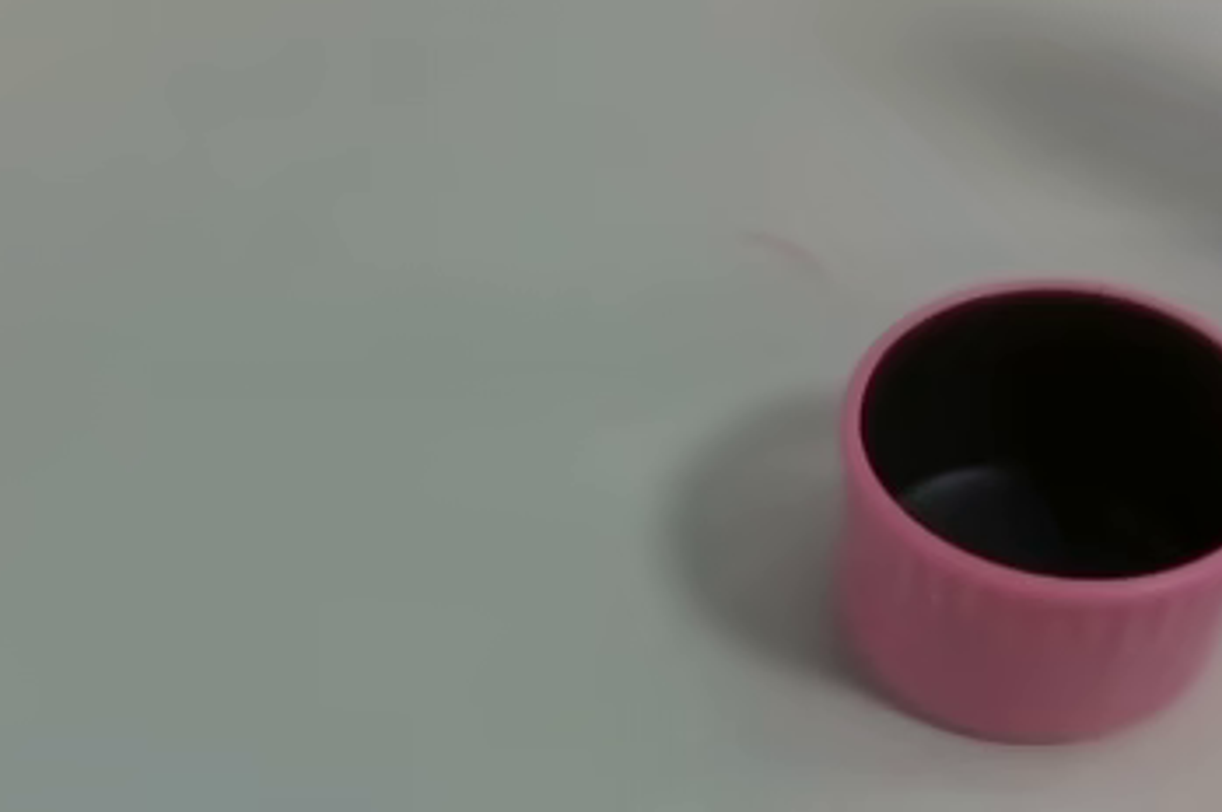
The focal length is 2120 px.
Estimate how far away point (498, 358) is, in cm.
54.2
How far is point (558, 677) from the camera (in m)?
0.476
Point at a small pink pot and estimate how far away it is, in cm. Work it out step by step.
Location: (1076, 463)
Endpoints: (1159, 705), (1170, 310)
Apparent span = sqrt((1170 - 1159)**2 + (705 - 310)**2) = 395 px
Physical span ~ 8.2 cm
Distance = focal length * physical span / apparent span = 2120 * 8.2 / 395 = 44.0 cm
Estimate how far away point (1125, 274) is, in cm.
54.4
